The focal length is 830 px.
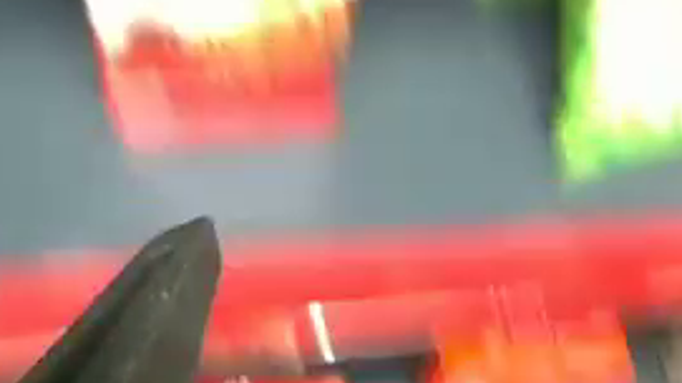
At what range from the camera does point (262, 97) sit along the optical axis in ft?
1.223

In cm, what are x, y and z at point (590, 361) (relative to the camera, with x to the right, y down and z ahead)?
(23.4, 16.0, 74.9)

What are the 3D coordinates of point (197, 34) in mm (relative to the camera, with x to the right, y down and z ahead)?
(-52, -58, 331)

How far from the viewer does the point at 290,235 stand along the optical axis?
36.2 centimetres

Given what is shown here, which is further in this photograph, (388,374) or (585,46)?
(388,374)

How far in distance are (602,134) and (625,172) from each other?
0.097 feet

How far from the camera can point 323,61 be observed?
1.197 ft

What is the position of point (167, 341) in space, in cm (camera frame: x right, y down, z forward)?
(-2.1, 1.9, 10.5)

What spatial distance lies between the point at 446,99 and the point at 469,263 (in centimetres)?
9.0

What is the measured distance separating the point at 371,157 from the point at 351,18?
0.275 feet

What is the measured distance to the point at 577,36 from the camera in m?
0.389

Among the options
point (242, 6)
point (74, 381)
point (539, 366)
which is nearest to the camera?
point (74, 381)

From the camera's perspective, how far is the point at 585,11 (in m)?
0.387

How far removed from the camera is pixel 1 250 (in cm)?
34.6

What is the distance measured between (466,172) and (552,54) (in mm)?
98

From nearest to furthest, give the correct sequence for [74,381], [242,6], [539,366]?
[74,381], [242,6], [539,366]

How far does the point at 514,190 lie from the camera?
0.390 metres

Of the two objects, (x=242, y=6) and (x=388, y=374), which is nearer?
(x=242, y=6)

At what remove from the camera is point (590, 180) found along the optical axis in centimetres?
39.8

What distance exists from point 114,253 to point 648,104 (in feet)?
0.804

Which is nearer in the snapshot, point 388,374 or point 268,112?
point 268,112

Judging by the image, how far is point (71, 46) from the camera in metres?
0.405

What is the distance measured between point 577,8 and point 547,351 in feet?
1.358
